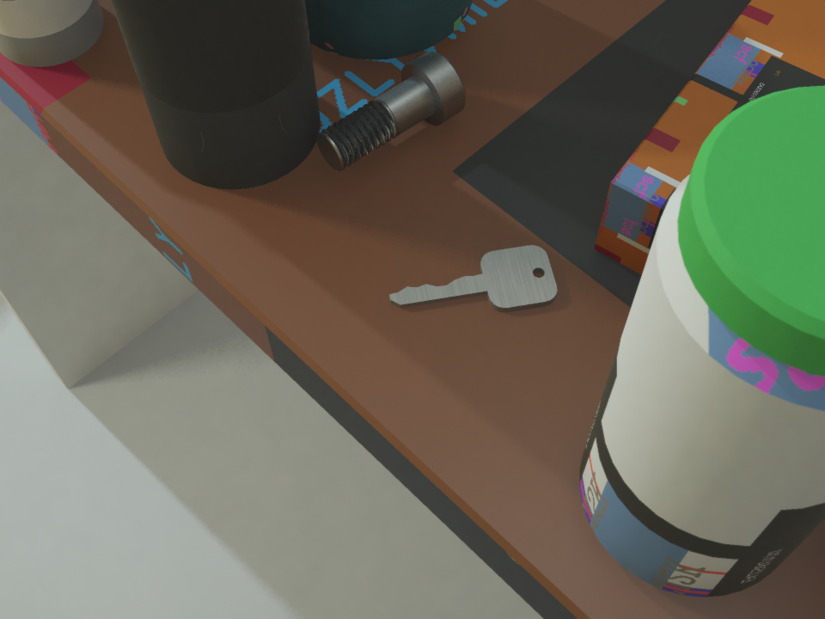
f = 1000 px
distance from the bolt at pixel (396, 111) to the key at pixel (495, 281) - 7cm
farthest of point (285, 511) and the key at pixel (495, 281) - Point (285, 511)
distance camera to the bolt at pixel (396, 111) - 35cm
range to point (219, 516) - 101cm
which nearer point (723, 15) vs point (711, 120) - Point (711, 120)
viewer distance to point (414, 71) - 36cm
